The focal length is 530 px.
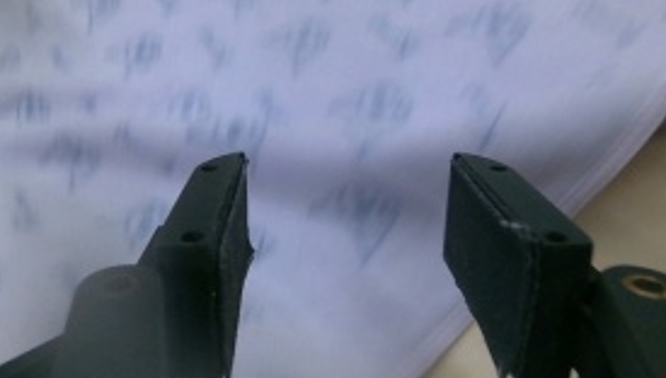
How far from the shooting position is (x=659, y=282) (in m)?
0.070

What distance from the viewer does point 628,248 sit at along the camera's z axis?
0.159 meters

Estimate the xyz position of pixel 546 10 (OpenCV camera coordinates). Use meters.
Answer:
(0.084, -0.071, 0.210)

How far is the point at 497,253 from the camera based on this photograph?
0.082 metres

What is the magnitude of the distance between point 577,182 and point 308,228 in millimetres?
88

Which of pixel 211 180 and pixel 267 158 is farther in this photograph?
pixel 267 158

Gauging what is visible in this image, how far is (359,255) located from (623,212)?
81mm

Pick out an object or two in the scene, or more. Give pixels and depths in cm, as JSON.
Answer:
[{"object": "cloth", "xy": [274, 30], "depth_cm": 23.2}]

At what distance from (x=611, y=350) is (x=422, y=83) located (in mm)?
149

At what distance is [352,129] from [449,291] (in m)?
0.068

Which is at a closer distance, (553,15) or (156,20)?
(553,15)

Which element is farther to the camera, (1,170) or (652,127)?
(1,170)

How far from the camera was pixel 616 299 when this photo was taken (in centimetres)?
6.7

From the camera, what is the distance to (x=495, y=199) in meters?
0.086

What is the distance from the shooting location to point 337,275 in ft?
0.559

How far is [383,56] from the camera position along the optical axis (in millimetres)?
212

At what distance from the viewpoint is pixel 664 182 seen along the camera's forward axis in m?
0.167

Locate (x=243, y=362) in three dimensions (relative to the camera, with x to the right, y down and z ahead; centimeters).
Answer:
(-2.7, 5.3, 16.1)
